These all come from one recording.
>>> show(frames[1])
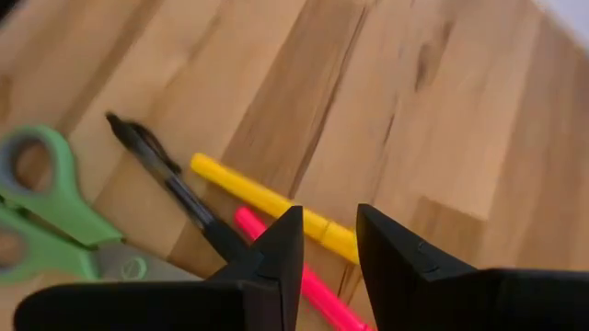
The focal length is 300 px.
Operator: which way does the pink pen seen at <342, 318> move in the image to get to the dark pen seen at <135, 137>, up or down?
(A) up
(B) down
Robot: A
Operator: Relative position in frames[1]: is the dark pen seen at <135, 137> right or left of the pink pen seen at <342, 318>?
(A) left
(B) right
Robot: A
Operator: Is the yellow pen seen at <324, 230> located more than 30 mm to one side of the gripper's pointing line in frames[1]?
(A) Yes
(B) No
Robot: B
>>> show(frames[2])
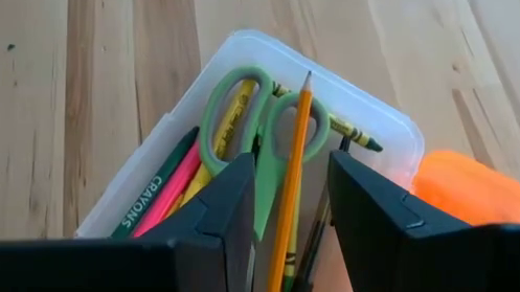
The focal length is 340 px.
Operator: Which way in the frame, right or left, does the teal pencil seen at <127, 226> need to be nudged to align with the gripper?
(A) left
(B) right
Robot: B
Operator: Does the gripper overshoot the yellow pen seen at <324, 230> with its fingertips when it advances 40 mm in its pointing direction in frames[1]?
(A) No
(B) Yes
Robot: B
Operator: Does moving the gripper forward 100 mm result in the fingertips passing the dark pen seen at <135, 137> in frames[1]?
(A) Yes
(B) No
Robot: A
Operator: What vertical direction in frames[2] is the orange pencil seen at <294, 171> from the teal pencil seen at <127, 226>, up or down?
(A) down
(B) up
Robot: B
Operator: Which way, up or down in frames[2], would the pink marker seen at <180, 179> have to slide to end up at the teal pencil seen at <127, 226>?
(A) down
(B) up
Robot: A
